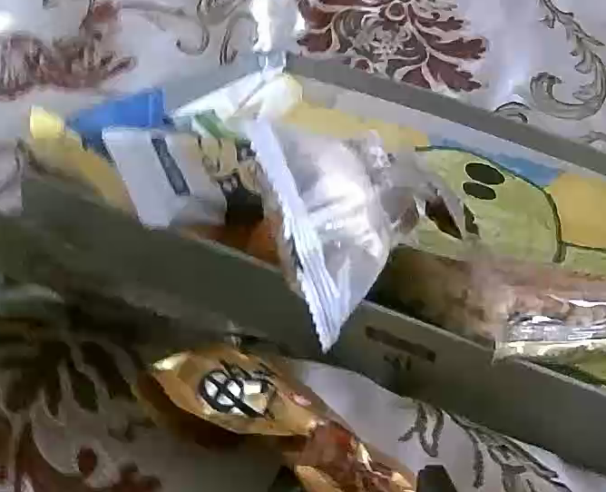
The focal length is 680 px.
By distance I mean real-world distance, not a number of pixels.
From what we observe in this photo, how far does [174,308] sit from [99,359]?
0.123 ft

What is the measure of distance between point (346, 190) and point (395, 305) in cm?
5.3

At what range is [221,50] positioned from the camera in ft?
1.495

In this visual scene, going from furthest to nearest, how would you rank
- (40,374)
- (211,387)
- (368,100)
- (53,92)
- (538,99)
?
(538,99) > (368,100) > (53,92) > (40,374) > (211,387)

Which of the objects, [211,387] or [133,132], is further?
[133,132]

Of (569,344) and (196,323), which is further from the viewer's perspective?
(196,323)

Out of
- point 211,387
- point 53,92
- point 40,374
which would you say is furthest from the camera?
point 53,92

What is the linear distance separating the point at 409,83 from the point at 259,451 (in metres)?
0.348

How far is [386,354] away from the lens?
21.0 cm

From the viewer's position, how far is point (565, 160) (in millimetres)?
401

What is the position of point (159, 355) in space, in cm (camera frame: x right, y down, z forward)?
(-4.5, 3.4, 20.7)

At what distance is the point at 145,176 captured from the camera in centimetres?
22.7

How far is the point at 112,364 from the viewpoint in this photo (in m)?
0.200

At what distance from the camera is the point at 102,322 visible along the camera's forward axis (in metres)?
0.214

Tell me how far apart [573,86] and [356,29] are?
175mm

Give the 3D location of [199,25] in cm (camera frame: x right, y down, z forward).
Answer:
(-7.7, -16.0, 46.8)

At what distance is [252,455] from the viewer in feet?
0.592

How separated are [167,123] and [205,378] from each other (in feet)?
0.697

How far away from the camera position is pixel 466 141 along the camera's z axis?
0.418 m

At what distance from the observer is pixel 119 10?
44.2cm

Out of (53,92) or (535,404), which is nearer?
(535,404)

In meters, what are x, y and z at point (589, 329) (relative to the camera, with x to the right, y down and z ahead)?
(0.089, 0.025, 0.196)

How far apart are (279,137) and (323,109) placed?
0.277 m
